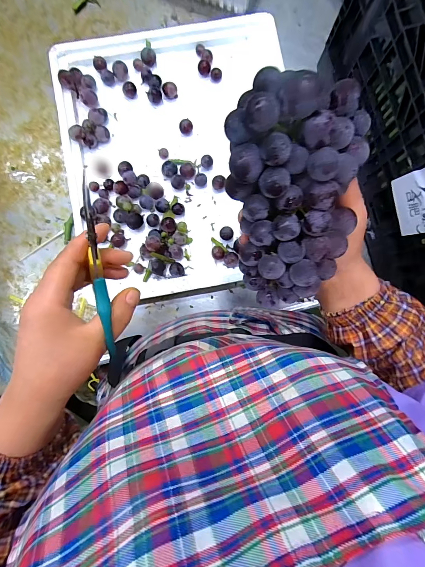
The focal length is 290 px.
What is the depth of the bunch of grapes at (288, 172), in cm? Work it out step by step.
Edge pixels: (300, 71), (288, 303)
Physical size ≈ 20.0 cm
Size in the image = sqrt((300 - 288)^2 + (303 - 71)^2) = 232 px
Distance from the camera = focal length * physical size / size in the image = 290 * 20.0 / 232 = 25.0 cm
